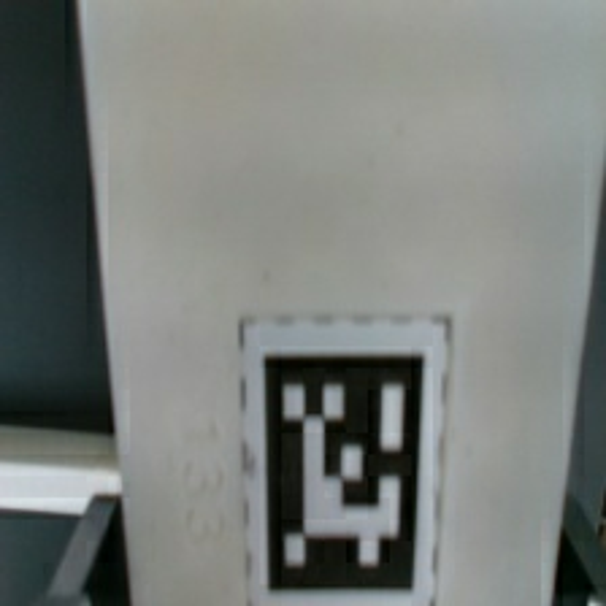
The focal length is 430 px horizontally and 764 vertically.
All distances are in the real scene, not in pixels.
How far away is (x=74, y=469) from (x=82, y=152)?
11.8cm

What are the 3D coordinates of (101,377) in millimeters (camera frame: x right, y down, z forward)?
(-149, 32, 310)

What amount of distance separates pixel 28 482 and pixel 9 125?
0.133 metres

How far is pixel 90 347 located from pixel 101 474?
5.4 cm

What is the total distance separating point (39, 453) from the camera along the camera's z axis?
0.957 ft

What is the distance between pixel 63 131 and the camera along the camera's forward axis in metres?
0.281

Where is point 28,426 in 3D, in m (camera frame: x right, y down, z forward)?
(-0.204, 0.053, 0.313)

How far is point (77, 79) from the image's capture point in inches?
10.86

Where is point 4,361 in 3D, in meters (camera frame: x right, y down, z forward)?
(-0.217, 0.025, 0.306)

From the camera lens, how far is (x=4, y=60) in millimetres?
273

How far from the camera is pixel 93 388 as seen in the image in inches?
12.24

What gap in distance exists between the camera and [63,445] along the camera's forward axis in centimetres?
29.8

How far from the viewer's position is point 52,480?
28.4 cm

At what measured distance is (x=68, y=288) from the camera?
29.8 centimetres

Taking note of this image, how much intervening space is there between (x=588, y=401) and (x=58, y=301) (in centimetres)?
38.4

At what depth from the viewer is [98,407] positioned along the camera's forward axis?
0.313 meters

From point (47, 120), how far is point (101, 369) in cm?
10.1

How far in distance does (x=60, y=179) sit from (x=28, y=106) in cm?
3.2
